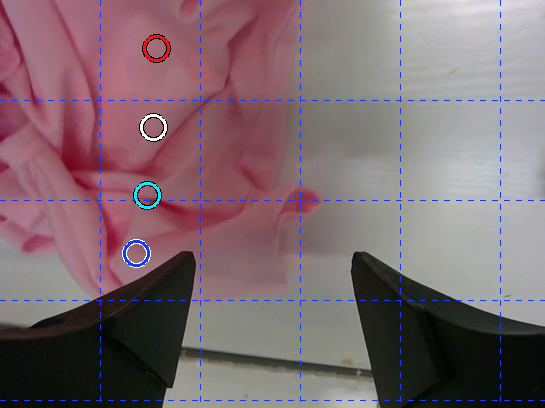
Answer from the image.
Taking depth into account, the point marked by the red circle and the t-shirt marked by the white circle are 4 cm apart.
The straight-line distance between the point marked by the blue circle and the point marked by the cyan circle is 4 cm.
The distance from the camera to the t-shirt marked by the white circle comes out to 20 cm.
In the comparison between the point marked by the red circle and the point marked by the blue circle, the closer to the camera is the point marked by the red circle.
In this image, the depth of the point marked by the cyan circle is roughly 22 cm.
